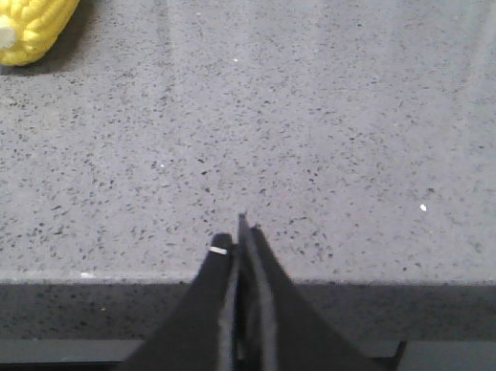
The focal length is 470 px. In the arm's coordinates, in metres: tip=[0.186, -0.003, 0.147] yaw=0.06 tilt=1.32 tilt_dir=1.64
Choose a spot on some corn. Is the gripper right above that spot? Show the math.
Corn: pixel (18, 13)
Going straight down, the gripper lands at: (248, 365)
Gap right in the picture ≈ -0.121 m
Gap up in the picture ≈ 0.176 m
Picture right, in the arm's axes = (cos(yaw), sin(yaw)) = (cos(0.06), sin(0.06)) = (0.998, 0.060)
Picture up, in the arm's axes = (-sin(yaw), cos(yaw)) = (-0.060, 0.998)
Move = gap right × picture right + gap up × picture up = -0.121 × (0.998, 0.060) + 0.176 × (-0.060, 0.998) = (-0.131, 0.168) m
Goal = tip + move = (0.186, -0.003) + (-0.131, 0.168) = (0.055, 0.165) m
Distance to move = √((-0.131)² + 0.168²) = 0.213 m
Lined up (within 0.02 m)? 0.213 ≥ 0.02, so no
